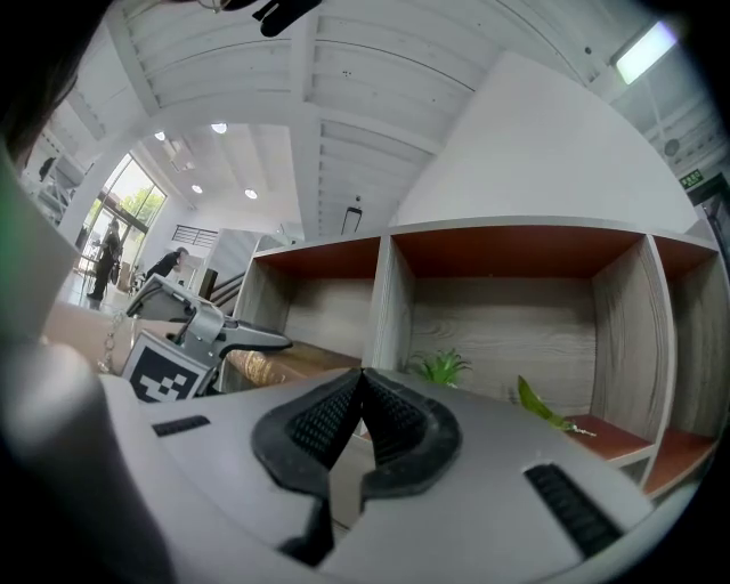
**Question:** If I'm looking through this camera, how far away is pixel (397, 278), in m?
**Answer:** about 0.20 m

**Question:** Is it more than 0.95 m from the camera to pixel (290, 324)? (yes/no)
**Answer:** no

**Question:** Is pixel (341, 340) farther from the camera than pixel (416, 210)? (yes/no)
**Answer:** no

**Question:** What's the distance from my viewpoint to pixel (427, 202), in m?
**Answer:** about 1.30 m

**Question:** Estimate how far from the lens pixel (235, 160) is. Give it in m.
**Answer:** about 2.76 m

**Question:** What distance is pixel (234, 293) from the camera at, in m?
**Answer:** about 2.98 m

